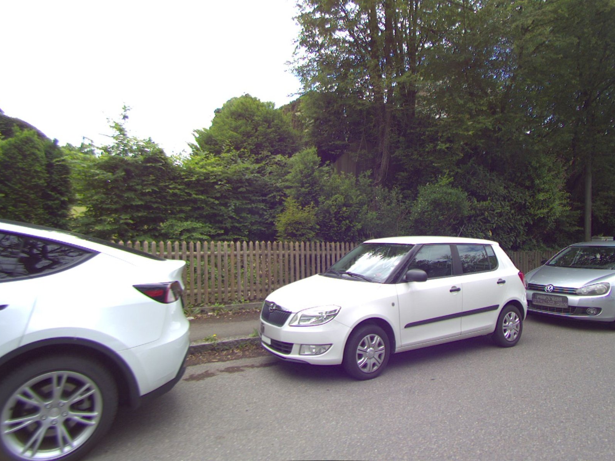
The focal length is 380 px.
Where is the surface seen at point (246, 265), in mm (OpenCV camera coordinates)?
(-1184, 657, 7546)

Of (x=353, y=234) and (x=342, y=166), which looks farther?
(x=342, y=166)

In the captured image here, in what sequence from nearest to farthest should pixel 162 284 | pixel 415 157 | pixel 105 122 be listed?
pixel 162 284 → pixel 105 122 → pixel 415 157

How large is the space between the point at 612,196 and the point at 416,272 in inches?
537

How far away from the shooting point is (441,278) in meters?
4.54

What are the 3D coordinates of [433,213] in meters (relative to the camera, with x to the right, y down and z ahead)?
(2.95, -0.39, 8.69)

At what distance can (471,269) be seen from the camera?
5251 mm

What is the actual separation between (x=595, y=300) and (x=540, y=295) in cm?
82

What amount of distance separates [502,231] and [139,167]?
9260mm

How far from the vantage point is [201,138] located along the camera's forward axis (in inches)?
378

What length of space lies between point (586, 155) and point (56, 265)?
44.4ft

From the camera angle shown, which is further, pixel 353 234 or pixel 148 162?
pixel 353 234

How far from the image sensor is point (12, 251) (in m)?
2.59

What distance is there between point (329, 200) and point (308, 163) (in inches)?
36.7

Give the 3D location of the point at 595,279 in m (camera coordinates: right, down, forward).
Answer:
(4.79, 0.78, 6.02)

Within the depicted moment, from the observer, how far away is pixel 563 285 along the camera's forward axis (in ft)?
20.4

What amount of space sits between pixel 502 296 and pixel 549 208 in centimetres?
665

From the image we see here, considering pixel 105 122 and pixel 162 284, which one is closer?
pixel 162 284

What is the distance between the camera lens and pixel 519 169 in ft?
33.8

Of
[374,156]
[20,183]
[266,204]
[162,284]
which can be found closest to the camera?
[162,284]

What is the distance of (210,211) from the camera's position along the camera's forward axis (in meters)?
8.06

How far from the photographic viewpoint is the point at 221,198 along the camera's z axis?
8216 mm

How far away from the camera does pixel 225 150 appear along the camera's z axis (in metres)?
9.35
